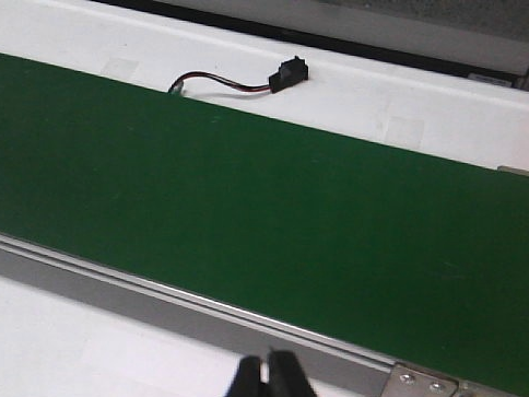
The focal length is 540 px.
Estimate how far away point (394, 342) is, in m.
0.292
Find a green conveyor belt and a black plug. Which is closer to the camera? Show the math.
Green conveyor belt: pixel (469, 272), depth ≈ 31.4 cm
Black plug: pixel (292, 71), depth ≈ 50.1 cm
Comparison: 31.4 < 50.1
Closer to the camera: green conveyor belt
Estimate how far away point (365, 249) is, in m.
0.325
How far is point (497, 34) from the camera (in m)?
0.464
